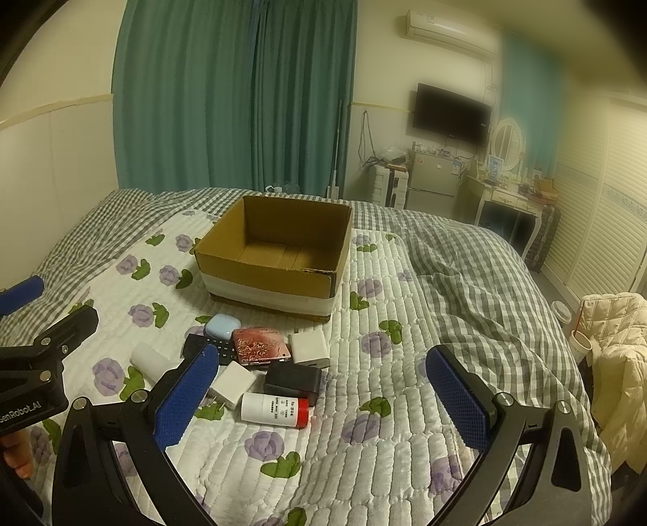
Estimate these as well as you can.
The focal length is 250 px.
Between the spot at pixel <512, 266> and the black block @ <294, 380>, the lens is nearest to the black block @ <294, 380>.
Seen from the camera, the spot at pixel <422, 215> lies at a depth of 665 mm.
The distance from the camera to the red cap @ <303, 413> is 237 mm.
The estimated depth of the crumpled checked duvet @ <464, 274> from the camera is 369 mm.
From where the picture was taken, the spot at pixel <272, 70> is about 1719 mm away.
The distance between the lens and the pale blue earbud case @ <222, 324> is 340 mm.
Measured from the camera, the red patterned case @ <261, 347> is 315 mm away.
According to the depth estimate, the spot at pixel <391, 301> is 382 mm from the camera.
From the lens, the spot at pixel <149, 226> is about 419 mm away.
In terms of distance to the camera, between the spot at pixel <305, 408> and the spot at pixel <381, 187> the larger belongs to the spot at pixel <381, 187>.
